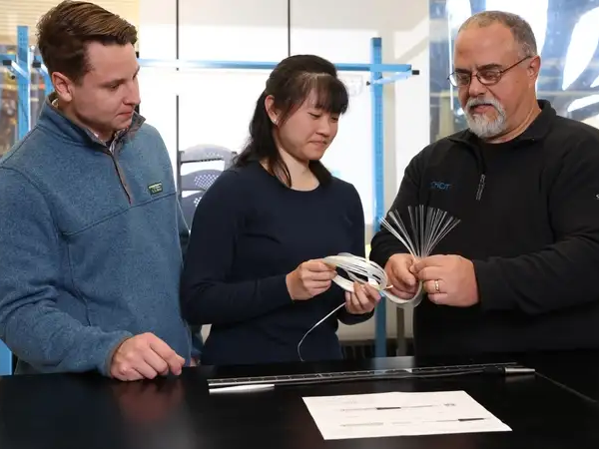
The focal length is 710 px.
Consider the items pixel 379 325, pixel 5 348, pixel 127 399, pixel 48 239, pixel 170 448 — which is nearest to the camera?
pixel 170 448

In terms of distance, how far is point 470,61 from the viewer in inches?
63.3

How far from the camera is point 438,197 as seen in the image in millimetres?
1682

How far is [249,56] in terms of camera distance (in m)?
4.35

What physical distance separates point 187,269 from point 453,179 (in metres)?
0.66

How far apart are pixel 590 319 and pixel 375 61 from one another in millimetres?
2612

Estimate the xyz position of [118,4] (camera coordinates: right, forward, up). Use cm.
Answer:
(-106, 413, 129)

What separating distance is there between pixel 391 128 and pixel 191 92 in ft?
4.15

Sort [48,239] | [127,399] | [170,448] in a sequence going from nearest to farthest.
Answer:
[170,448]
[127,399]
[48,239]

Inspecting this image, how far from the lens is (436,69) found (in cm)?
451

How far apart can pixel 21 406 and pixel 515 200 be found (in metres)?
1.07

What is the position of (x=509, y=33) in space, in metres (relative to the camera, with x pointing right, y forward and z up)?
(0.47, 1.60, 0.43)

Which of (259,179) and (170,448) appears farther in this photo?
(259,179)

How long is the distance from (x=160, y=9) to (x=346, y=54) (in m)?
1.17

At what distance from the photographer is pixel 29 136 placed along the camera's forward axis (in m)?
1.39

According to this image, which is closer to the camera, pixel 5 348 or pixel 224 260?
pixel 224 260

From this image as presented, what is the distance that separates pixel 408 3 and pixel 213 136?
4.95 ft

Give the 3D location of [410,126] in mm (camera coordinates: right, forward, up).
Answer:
(701, 4466, 619)

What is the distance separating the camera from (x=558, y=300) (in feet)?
4.55

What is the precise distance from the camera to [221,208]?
58.9 inches

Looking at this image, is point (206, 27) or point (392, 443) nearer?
point (392, 443)

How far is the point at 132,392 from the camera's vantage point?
1.11m

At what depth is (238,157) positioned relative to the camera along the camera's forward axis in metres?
1.64
